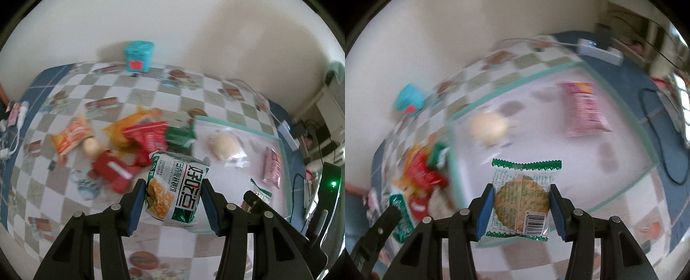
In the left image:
Distance of the green-and-white cracker packet seen at (178, 194) from the lens, in mm?
107 mm
Distance of the green packet seen at (179, 135) from the lens, in mm?
230 mm
Distance of the teal tin seen at (139, 56) from the lens, in mm?
297 mm
Distance of the red box seen at (114, 172) from the lens, in mm?
194 mm
Distance of the orange packet seen at (72, 134) from the lens, in mm?
209 mm
Distance of the yellow packet seen at (120, 130) from the lens, in mm?
218 mm
Please determine how far apart the orange packet seen at (72, 134) and the red box seen at (114, 172) are. [mm]
127 mm
Give your best guess for how wide the green-and-white cracker packet seen at (178, 194) is. [mm]
46 mm
